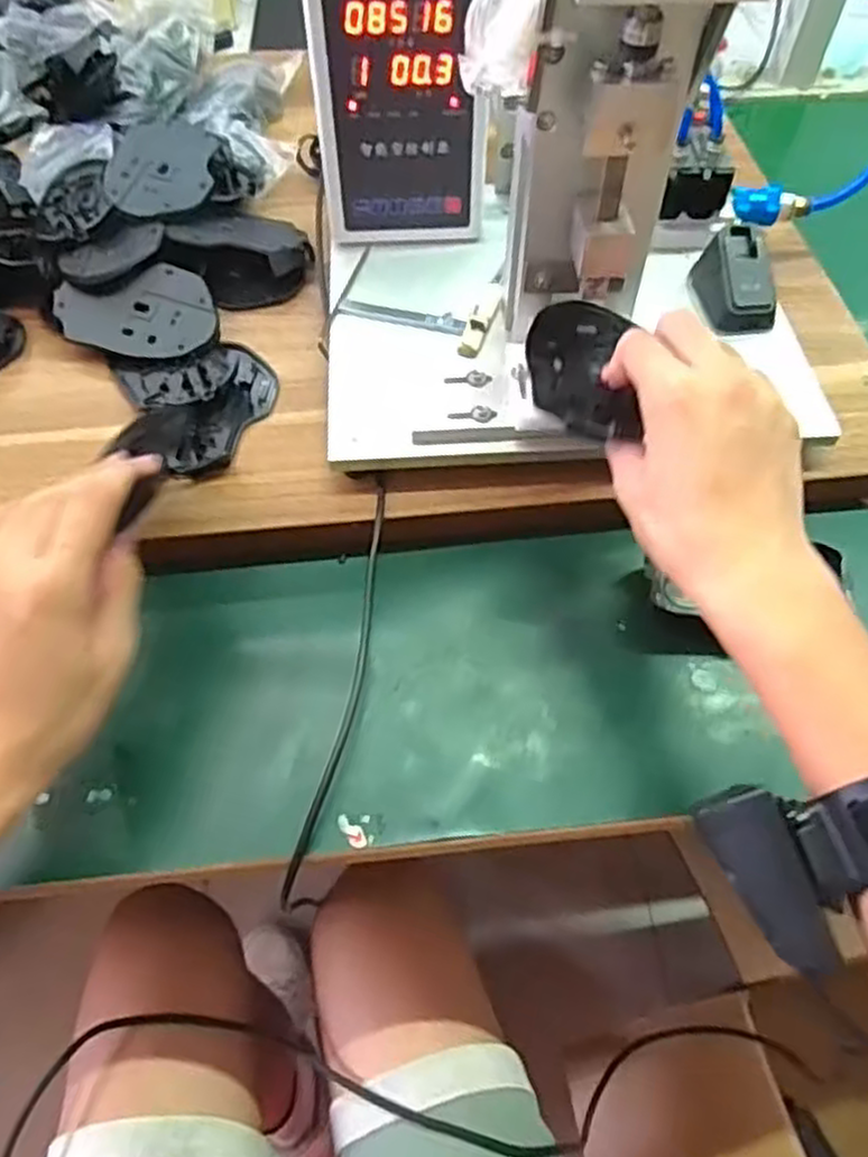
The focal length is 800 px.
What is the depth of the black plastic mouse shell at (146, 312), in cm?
54.7
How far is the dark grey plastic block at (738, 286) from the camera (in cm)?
52.5
